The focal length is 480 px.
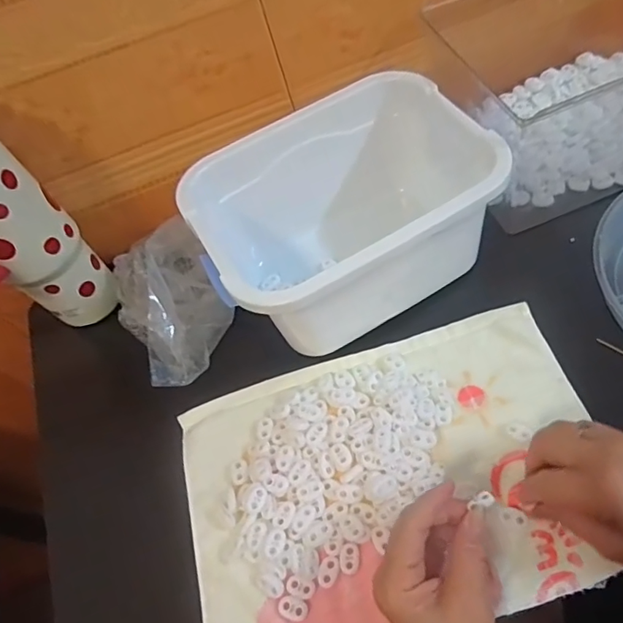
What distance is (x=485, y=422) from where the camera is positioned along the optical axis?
0.381 metres

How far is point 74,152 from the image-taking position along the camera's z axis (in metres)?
0.526

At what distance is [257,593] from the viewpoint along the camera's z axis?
1.152 feet

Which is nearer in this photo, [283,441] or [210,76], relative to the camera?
[283,441]

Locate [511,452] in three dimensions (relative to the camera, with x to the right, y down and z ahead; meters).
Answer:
(0.162, 0.114, 0.359)

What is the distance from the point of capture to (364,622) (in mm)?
325

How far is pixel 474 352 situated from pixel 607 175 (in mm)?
260

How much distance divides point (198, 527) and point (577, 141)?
543 mm

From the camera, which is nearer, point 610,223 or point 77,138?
point 610,223

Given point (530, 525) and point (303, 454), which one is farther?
point (303, 454)

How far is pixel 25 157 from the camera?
0.523m

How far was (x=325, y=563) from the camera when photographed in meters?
0.349

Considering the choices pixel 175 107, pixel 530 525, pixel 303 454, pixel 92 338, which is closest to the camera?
pixel 530 525

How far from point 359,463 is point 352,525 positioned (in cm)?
5.0

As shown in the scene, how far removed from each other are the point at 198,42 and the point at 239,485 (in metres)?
0.392

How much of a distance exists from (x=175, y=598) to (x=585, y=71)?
0.735 m

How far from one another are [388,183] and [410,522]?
374 mm

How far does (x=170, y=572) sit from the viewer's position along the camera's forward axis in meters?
0.502

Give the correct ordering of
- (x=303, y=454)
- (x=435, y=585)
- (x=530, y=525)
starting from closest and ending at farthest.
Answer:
1. (x=435, y=585)
2. (x=530, y=525)
3. (x=303, y=454)

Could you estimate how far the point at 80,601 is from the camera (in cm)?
41.0

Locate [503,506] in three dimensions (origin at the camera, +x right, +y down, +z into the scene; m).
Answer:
(0.148, 0.150, 0.339)

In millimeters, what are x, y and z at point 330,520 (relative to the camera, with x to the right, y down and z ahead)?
(16, 165, 364)

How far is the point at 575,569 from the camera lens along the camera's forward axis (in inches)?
11.87
